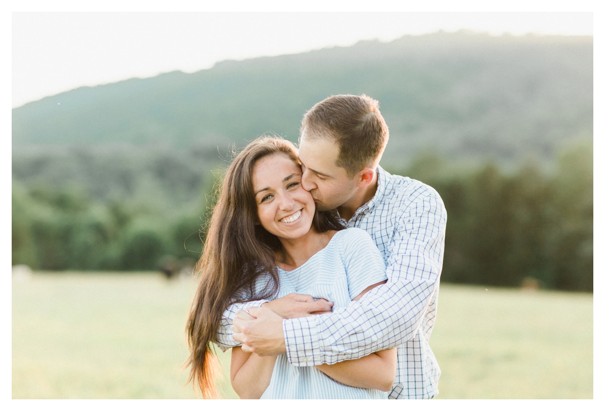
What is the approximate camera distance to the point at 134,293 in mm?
17078

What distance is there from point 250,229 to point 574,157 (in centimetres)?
2514

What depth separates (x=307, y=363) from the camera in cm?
227

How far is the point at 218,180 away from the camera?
3.44 meters

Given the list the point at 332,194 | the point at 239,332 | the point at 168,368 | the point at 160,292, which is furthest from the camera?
the point at 160,292

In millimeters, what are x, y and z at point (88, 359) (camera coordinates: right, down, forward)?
(-4417, 3171, 10586)

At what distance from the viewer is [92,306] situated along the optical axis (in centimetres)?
1498

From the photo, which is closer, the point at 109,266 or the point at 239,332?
the point at 239,332

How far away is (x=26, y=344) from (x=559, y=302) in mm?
16160

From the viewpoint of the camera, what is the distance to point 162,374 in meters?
9.27

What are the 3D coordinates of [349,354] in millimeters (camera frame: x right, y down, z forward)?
(205, 652, 2236)

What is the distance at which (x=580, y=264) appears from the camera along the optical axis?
2167 cm

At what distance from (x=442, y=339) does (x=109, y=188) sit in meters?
20.0

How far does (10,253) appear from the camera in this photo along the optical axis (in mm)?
3451

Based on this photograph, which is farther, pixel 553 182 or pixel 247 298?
pixel 553 182

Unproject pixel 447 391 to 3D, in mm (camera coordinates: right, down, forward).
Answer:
(2338, 3010, 8289)

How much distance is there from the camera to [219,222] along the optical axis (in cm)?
287

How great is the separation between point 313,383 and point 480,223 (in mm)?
21805

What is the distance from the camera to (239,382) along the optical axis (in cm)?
257

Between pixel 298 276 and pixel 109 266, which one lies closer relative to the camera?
pixel 298 276

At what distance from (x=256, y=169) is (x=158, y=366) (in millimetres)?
8130

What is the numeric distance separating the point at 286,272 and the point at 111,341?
10195 millimetres

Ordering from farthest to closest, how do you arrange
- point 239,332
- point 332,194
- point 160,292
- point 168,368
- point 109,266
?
point 109,266, point 160,292, point 168,368, point 332,194, point 239,332
